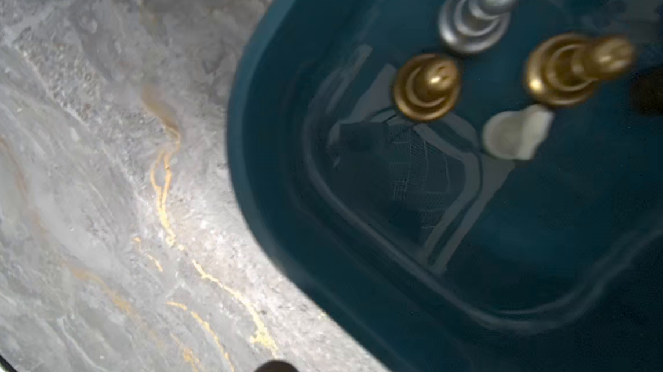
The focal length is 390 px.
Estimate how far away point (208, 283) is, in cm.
19.0
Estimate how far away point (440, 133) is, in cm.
16.4
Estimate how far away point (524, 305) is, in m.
0.163
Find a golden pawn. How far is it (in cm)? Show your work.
Pixel: (572, 62)
Opposite edges: (557, 35), (595, 90)
Apparent size = √((595 − 557)² + (90 − 35)²) = 67 px
True size ≈ 2.3 cm
Depth = focal length × true size / apparent size = 390 × 2.3 / 67 = 13.4 cm
